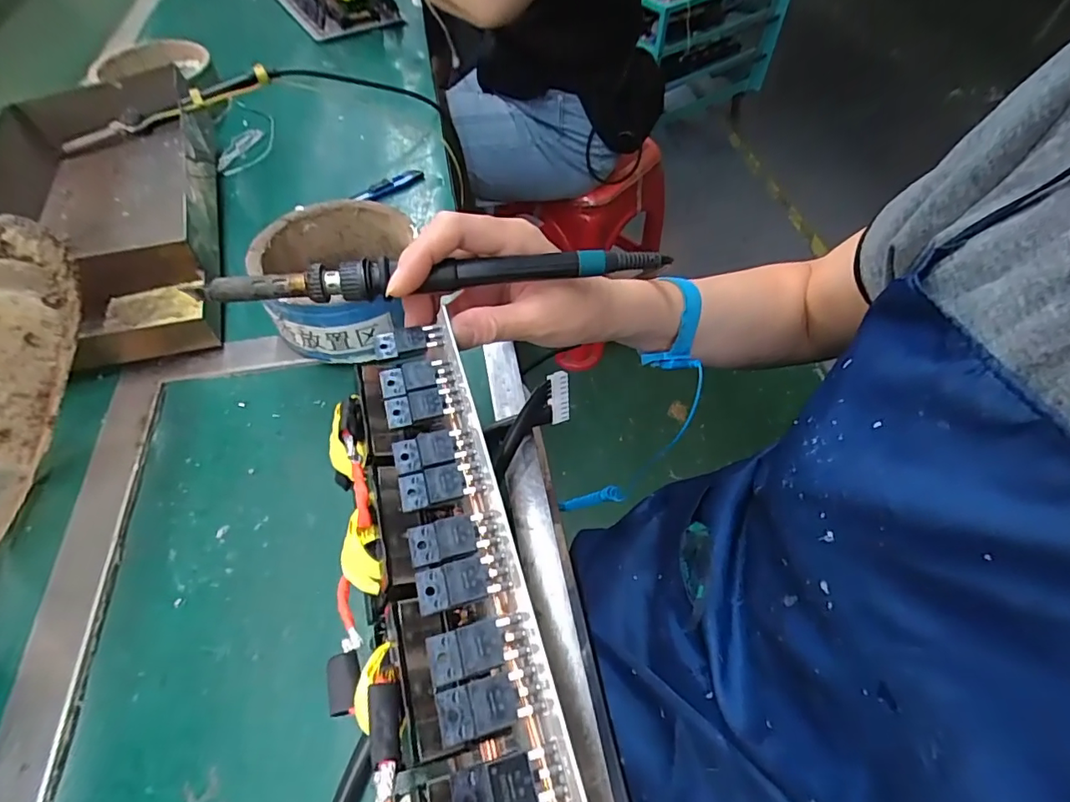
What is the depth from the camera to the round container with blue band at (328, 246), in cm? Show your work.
Opposite edges: (251, 241), (411, 241)
Real size across the view ~ 12.5 cm
Size in the image = 411 - 251 = 160 px
Focal length ~ 520 px
Distance from the camera = focal length * real size / size in the image = 520 * 12.5 / 160 = 40.6 cm
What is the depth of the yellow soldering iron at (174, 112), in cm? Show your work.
Opposite edges: (62, 151), (268, 72)
Real size across the view ~ 20.1 cm
Size in the image = sqrt((268 - 62)**2 + (151 - 72)**2) = 221 px
Distance from the camera = focal length * real size / size in the image = 520 * 20.1 / 221 = 47.3 cm
